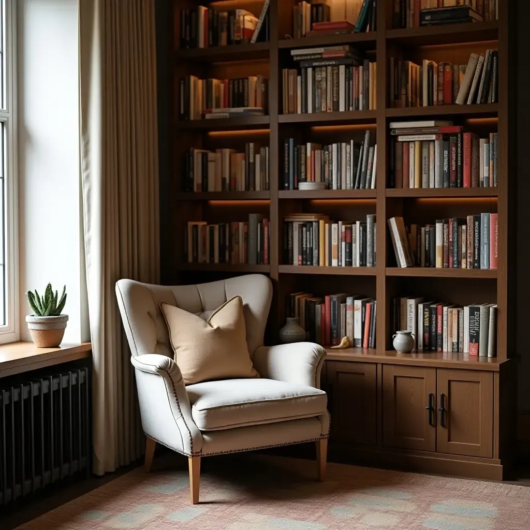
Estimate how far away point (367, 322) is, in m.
4.145
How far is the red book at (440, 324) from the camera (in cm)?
401.2
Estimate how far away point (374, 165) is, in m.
4.047
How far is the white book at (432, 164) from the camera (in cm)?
395.3
